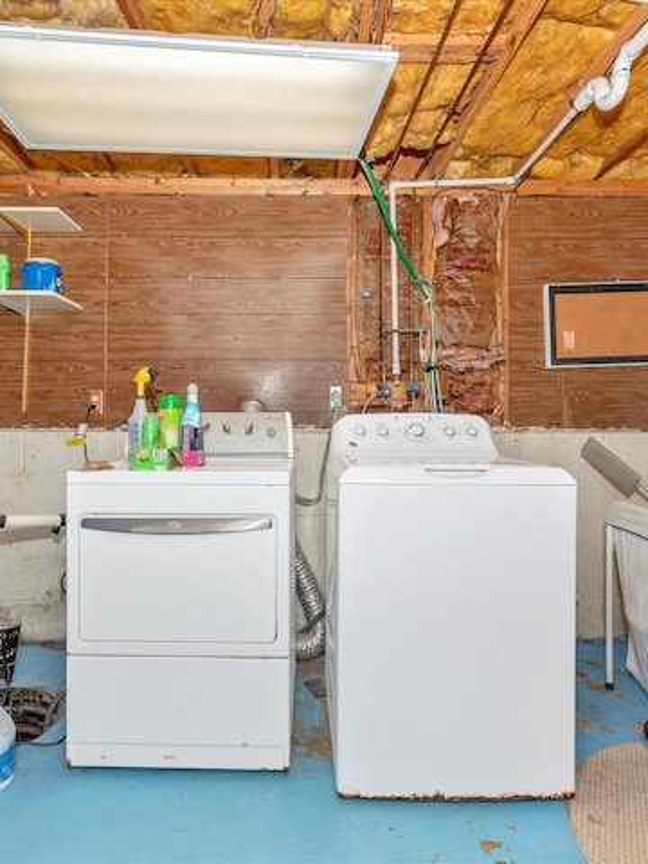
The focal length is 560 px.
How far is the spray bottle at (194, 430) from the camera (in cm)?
201.8
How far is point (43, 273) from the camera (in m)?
2.488
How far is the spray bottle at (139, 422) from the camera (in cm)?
210.2
